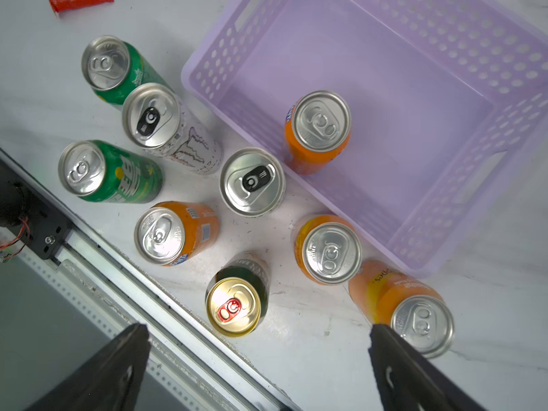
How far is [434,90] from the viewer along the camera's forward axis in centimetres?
32.7

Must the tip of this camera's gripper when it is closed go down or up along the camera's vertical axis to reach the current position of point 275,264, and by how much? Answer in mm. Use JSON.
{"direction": "down", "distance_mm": 30}

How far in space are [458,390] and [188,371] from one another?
36.8 cm

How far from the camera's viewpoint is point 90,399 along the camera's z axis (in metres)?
0.063

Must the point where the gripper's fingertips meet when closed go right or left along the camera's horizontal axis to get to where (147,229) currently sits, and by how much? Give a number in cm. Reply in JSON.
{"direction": "left", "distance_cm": 12.3}

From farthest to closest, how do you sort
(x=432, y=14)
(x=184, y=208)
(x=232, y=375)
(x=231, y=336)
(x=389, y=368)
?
1. (x=232, y=375)
2. (x=432, y=14)
3. (x=184, y=208)
4. (x=231, y=336)
5. (x=389, y=368)

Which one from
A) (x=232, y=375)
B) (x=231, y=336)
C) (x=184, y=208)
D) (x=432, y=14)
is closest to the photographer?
(x=231, y=336)

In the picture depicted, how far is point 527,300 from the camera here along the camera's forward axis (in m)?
0.322

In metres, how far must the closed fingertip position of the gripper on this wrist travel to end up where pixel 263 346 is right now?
0.273

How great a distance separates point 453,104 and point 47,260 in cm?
63.6

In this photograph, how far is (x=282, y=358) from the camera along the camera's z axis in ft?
1.082

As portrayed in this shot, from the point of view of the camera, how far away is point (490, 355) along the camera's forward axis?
1.059 ft

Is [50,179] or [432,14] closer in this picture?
[432,14]

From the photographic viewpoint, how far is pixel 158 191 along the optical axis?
0.331 meters

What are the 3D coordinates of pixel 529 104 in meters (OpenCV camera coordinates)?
(0.285, -0.106, 0.279)

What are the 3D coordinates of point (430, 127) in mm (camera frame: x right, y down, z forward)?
(210, -98, 326)

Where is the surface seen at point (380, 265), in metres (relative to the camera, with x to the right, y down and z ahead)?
(0.127, 0.068, 0.288)

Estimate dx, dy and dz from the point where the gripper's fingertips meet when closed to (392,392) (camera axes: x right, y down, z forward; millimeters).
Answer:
(49, 13, -8)

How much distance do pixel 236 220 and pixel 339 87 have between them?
229 mm

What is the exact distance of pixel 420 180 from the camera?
1.069ft

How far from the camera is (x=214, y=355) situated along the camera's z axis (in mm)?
333

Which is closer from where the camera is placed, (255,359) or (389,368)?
(389,368)

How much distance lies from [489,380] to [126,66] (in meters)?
0.566

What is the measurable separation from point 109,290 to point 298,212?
0.311m

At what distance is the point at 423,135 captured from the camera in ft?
1.071

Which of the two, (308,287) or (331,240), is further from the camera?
(308,287)

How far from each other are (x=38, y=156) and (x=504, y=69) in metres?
0.651
